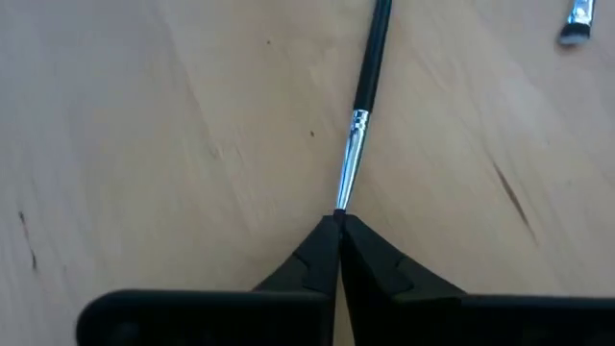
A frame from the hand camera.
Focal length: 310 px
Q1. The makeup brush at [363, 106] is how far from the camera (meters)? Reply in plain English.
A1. The z-distance from the camera to the makeup brush at [363, 106] is 0.114 m.

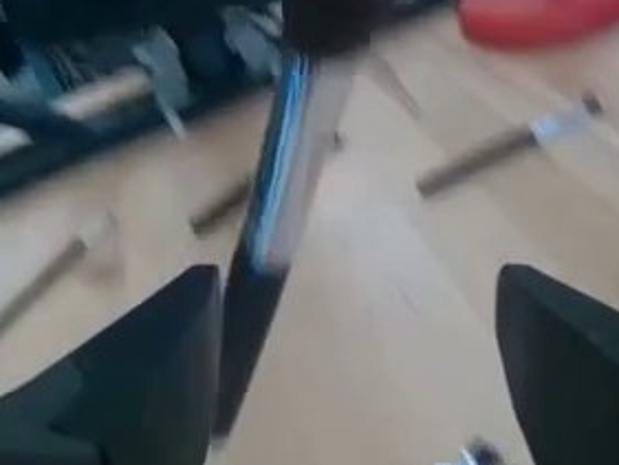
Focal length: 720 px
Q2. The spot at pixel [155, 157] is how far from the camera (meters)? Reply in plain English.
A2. The z-distance from the camera to the spot at pixel [155, 157] is 0.691 m.

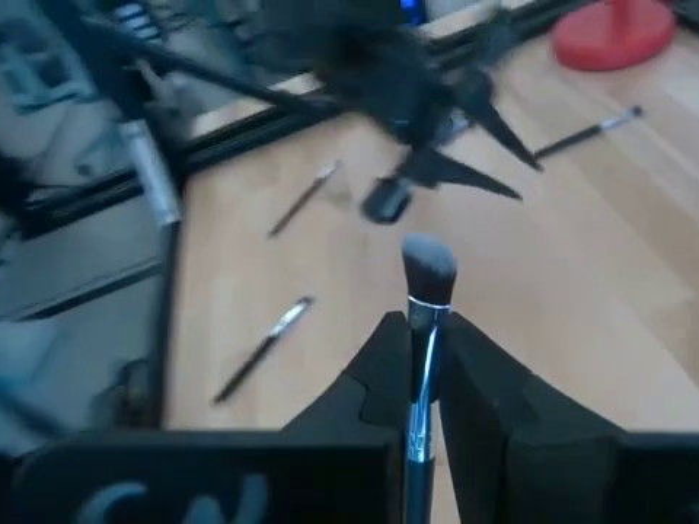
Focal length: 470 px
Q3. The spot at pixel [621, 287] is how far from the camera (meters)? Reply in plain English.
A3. The z-distance from the camera to the spot at pixel [621, 287] is 0.395 m.

